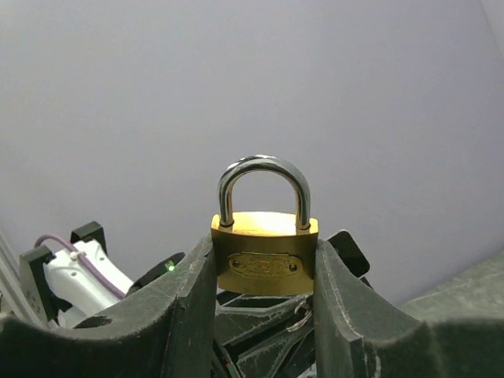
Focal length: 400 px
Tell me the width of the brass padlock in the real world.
Approx. 3.7 centimeters
